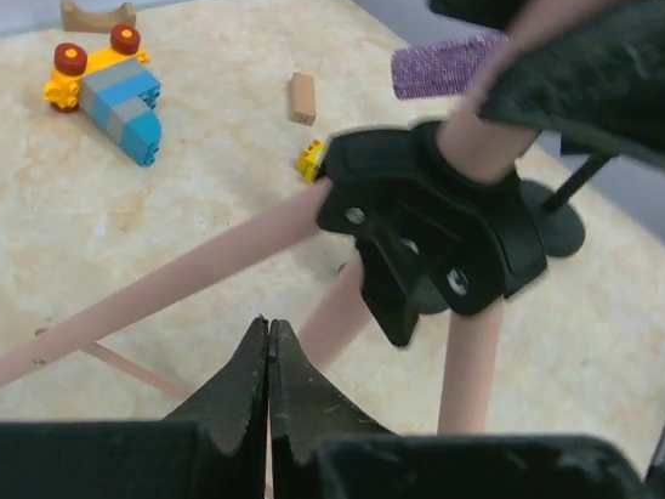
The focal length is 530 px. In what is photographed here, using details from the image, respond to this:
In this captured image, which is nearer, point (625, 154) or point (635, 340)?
point (625, 154)

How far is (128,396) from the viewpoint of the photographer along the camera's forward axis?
0.34 meters

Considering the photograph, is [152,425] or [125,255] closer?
[152,425]

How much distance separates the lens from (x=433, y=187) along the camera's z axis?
129 millimetres

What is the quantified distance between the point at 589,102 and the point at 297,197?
8.0cm

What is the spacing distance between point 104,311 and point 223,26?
557 mm

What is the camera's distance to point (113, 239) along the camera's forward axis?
1.336 ft

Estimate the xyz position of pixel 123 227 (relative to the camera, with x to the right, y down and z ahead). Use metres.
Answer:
(-0.173, -0.018, 0.417)

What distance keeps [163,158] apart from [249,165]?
0.279 feet

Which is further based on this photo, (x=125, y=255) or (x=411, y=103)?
(x=411, y=103)

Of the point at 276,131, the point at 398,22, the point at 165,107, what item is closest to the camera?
the point at 165,107

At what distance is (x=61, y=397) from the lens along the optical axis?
12.61 inches

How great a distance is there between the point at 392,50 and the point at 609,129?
0.72 metres

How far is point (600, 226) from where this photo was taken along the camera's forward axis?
27.04 inches

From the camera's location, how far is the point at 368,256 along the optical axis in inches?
5.60

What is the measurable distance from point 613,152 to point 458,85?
0.27 meters

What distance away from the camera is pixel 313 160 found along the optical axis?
0.53 metres

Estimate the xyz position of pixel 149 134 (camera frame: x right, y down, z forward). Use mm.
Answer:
(-161, -102, 449)

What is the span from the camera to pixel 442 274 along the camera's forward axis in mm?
135

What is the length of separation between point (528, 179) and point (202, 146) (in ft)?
1.29

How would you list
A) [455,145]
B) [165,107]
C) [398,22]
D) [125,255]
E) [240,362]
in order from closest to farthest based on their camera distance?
[240,362] < [455,145] < [125,255] < [165,107] < [398,22]

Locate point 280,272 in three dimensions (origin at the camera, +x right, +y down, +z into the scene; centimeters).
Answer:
(-4.6, 2.0, 45.2)

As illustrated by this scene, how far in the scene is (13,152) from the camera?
1.378 ft
